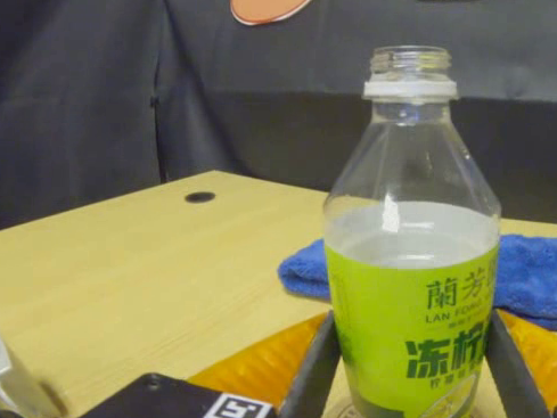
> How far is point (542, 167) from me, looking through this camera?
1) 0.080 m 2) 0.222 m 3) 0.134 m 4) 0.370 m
4
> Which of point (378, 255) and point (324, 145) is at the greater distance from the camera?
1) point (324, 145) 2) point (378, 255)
1
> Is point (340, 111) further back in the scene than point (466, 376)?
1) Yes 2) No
1
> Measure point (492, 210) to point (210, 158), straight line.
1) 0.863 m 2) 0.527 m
1
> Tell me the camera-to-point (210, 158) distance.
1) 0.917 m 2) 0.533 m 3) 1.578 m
1
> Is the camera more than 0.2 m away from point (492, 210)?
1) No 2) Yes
1
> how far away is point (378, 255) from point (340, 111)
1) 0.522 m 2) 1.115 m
1
